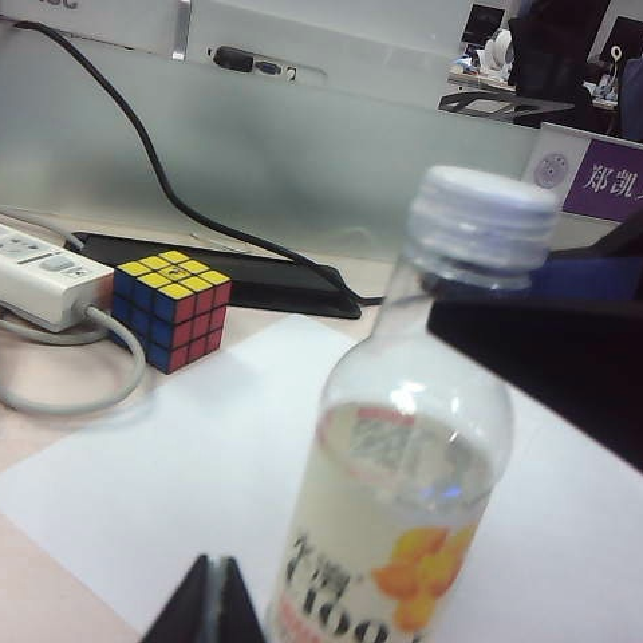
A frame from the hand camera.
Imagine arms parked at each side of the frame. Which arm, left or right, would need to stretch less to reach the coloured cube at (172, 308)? left
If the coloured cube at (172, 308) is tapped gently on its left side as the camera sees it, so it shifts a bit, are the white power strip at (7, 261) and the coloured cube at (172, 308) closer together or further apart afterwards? further apart
